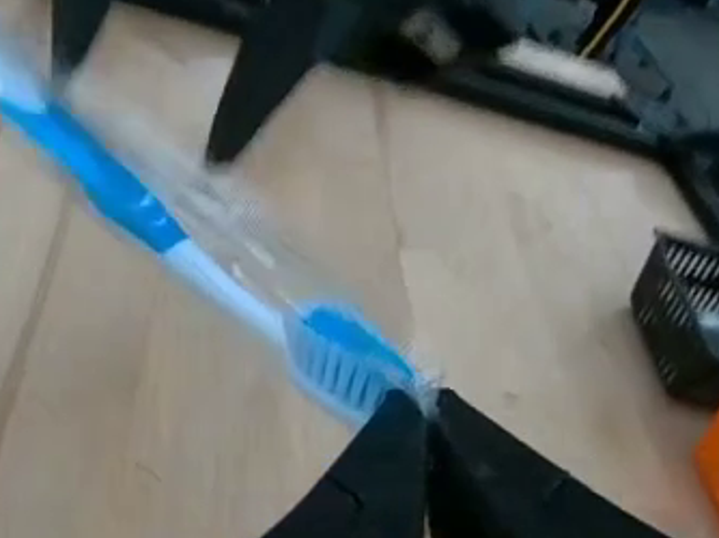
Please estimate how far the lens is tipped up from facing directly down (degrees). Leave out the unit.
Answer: 50
